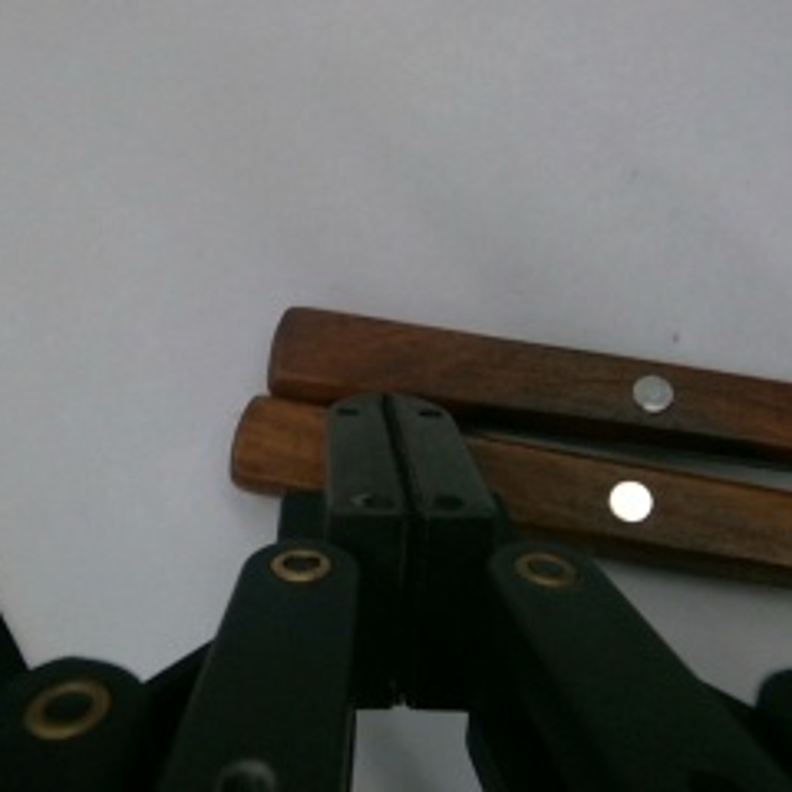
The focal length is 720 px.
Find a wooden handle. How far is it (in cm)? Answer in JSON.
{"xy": [529, 387], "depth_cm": 10.9}
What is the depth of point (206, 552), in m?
0.121
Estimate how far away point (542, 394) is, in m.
0.110
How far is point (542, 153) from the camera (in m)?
0.142
